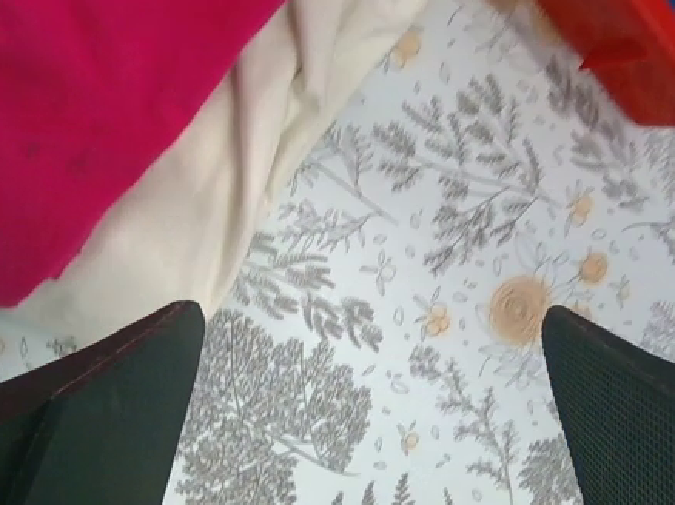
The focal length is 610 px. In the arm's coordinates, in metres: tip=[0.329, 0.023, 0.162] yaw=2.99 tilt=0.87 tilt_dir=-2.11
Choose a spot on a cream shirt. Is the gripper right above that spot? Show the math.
Cream shirt: at (262, 163)
Where the gripper would land: (246, 258)
Offset right in the image ≈ 0.001 m
Offset up in the image ≈ 0.043 m
Image right, in the arm's axes = (cos(yaw), sin(yaw)) = (cos(2.99), sin(2.99)) = (-0.989, 0.151)
Image up, in the arm's axes = (-sin(yaw), cos(yaw)) = (-0.151, -0.989)
Move = offset right * image right + offset up * image up = 0.001 * (-0.989, 0.151) + 0.043 * (-0.151, -0.989) = (-0.007, -0.042) m
New position = tip + move = (0.329, 0.023) + (-0.007, -0.042) = (0.322, -0.019) m
Distance to move = sqrt((-0.007)^2 + (-0.042)^2) = 0.043 m
Lined up (within 0.02 m)? 0.043 >= 0.02, so no
